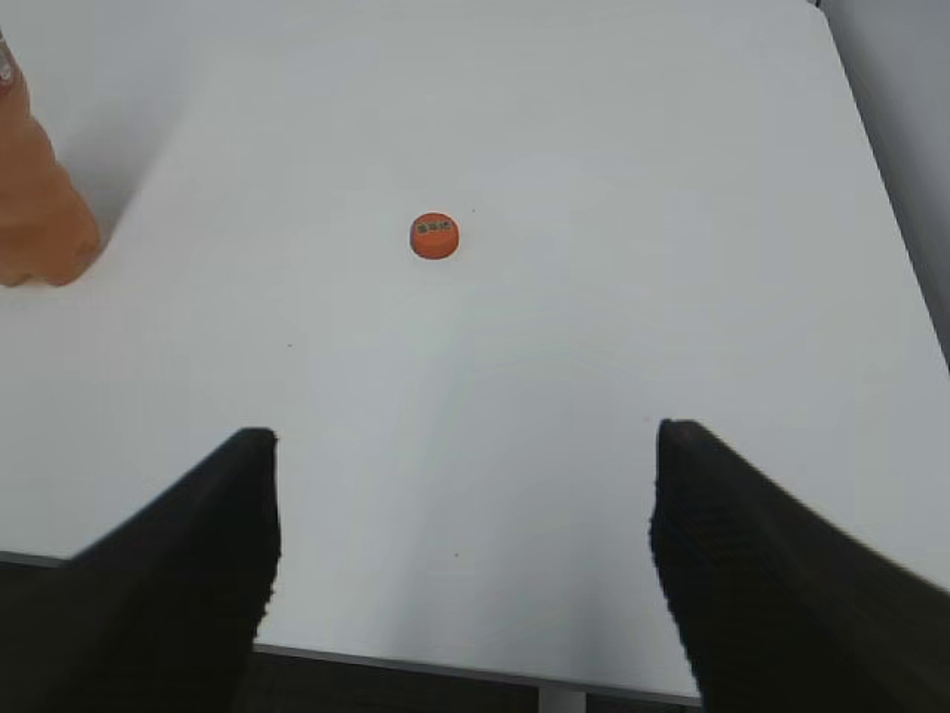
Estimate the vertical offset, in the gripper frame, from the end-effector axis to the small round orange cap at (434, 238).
5.6 cm down
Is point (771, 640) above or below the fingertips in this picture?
below
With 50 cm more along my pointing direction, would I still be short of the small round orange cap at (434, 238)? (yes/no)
no
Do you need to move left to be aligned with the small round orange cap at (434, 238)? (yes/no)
yes
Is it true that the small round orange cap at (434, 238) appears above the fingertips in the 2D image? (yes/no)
yes
